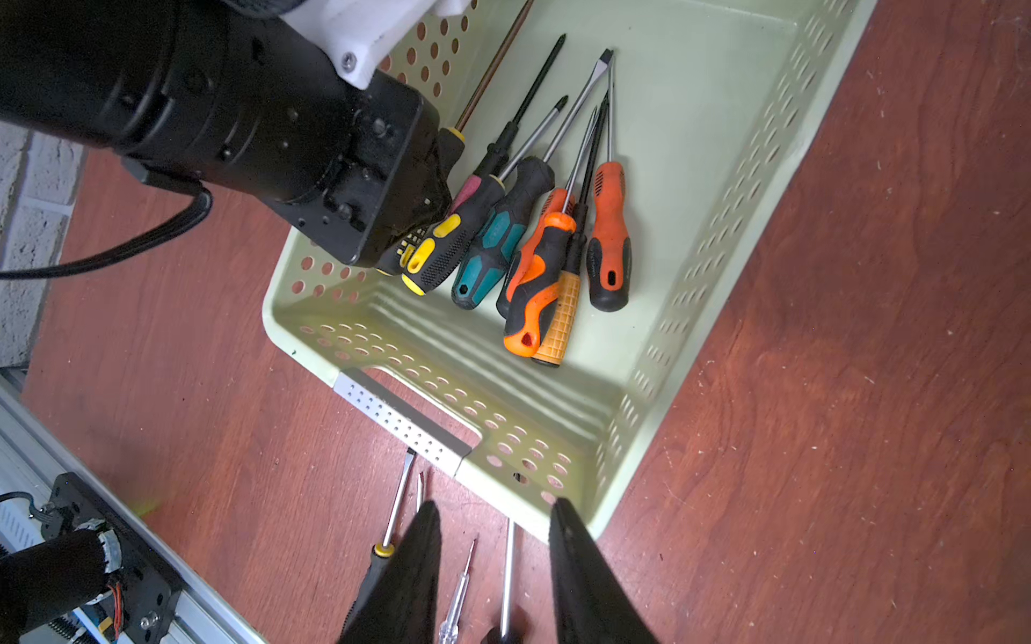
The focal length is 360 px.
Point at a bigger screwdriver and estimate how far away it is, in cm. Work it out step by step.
Position in the image: (488, 258)
Opposite edges: (461, 307), (604, 51)
Apparent size = √((604 − 461)² + (307 − 51)²) = 293 px
Physical size ≈ 17.8 cm
Distance from the camera = focal length × physical size ÷ apparent size = 360 × 17.8 ÷ 293 = 21.9 cm
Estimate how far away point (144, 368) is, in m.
0.361
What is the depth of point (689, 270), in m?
0.200
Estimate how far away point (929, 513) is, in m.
0.181
